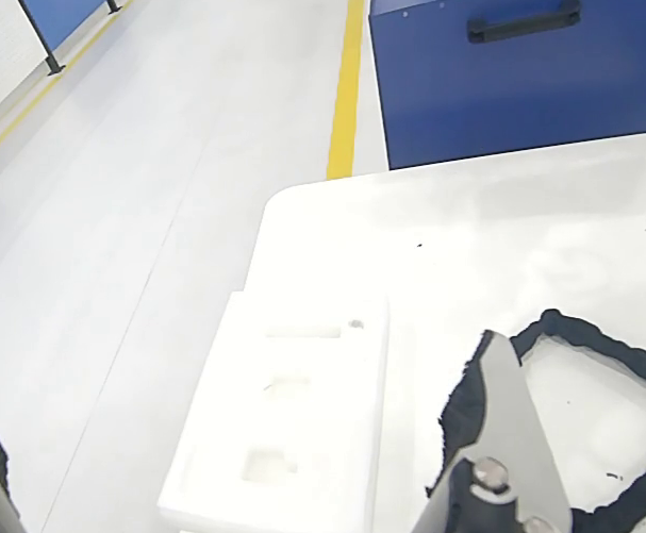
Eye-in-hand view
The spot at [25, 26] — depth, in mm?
3730 mm
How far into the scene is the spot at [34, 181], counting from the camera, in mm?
2622 mm
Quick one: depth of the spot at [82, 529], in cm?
110.5 cm
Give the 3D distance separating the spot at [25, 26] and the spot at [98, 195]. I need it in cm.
245.6 cm
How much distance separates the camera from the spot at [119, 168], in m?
2.474 m
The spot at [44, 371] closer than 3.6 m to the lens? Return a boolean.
True
